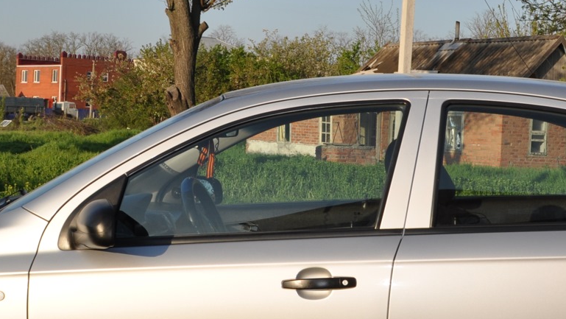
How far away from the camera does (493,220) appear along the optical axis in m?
3.70

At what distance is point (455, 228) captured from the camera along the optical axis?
368 cm

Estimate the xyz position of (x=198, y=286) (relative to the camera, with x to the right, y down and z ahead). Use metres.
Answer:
(-0.30, 0.46, 3.66)

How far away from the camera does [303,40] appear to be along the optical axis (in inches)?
2005

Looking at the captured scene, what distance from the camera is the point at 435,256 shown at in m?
3.58

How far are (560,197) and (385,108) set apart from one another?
0.76 m

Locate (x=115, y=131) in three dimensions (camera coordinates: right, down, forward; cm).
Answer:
(-726, -123, 4440)

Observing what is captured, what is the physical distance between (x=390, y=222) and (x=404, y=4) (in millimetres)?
15887

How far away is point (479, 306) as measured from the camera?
11.6 ft

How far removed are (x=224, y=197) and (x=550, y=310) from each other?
4.56 feet

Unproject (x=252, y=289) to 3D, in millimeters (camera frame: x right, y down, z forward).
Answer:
(-106, 468, 3623)

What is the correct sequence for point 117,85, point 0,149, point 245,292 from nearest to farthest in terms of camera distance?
point 245,292 → point 0,149 → point 117,85

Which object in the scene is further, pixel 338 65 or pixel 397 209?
pixel 338 65

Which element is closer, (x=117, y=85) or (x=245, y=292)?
(x=245, y=292)

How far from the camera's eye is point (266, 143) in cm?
413

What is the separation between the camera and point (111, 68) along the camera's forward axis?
3020 inches

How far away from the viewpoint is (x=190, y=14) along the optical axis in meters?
27.5

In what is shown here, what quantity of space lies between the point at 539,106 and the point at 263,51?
4631cm

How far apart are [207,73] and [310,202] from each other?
4052 centimetres

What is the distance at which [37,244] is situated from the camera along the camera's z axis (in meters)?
3.82

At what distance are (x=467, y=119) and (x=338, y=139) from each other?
20.6 inches

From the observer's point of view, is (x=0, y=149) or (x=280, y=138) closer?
(x=280, y=138)

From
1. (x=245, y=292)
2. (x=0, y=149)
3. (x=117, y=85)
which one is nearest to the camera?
(x=245, y=292)
